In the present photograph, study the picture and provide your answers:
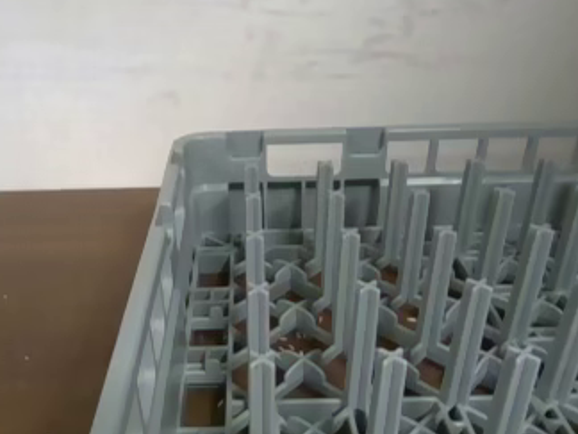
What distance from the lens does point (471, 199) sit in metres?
0.437

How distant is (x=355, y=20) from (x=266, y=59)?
84mm

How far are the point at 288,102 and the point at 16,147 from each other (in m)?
0.276

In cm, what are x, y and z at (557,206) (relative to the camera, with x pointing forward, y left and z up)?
(45.1, -19.7, 0.7)

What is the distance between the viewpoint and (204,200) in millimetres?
442

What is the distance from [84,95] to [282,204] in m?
0.234

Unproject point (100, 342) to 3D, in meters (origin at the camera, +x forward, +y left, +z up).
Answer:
(0.386, 0.130, -0.087)

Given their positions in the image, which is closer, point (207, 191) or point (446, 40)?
point (207, 191)

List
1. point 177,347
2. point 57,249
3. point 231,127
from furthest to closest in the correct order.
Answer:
point 231,127 > point 57,249 > point 177,347

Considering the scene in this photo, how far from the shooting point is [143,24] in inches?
20.36

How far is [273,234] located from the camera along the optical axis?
459mm

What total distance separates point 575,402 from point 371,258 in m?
0.176

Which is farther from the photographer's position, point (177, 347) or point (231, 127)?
point (231, 127)

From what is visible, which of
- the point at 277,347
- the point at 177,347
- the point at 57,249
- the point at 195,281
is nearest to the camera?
the point at 177,347

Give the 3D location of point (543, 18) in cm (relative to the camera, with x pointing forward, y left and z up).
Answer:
(52.6, -21.4, 16.8)

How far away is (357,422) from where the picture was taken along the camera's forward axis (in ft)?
0.997

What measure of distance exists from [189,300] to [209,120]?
22.2cm

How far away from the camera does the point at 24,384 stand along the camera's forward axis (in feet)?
1.134

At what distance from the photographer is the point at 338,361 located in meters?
0.359

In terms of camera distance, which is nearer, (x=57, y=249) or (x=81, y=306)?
(x=81, y=306)

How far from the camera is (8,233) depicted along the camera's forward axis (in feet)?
1.731

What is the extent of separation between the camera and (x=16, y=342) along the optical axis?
384 mm

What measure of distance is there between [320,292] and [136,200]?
0.855 feet
